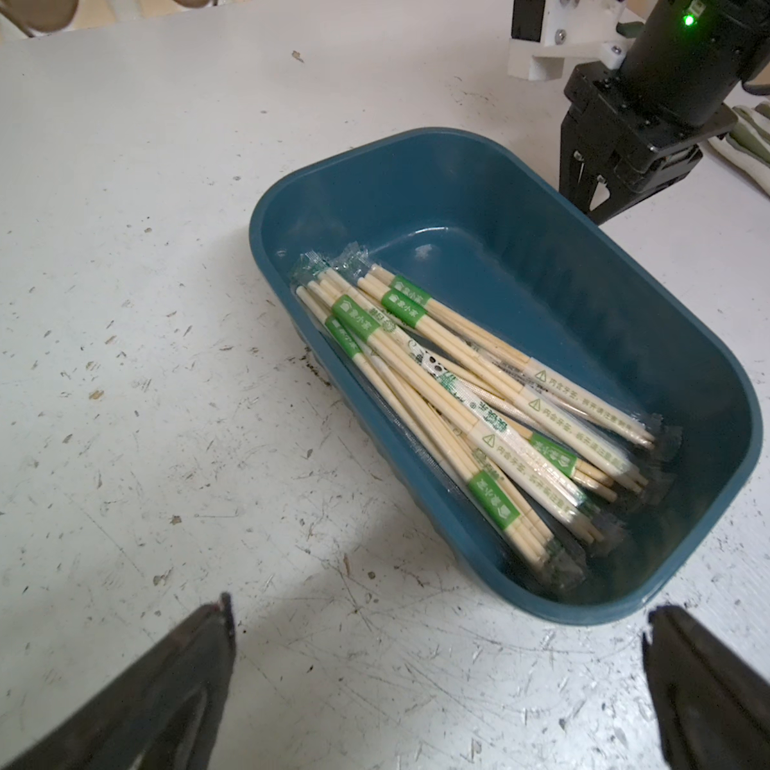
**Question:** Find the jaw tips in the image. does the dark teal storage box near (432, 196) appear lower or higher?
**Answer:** Higher.

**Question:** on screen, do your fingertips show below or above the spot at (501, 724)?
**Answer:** Above.

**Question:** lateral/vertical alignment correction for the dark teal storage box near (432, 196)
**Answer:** 0.3 inches left and 2.3 inches up.

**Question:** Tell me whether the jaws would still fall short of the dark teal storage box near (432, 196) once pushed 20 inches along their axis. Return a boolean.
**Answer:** False

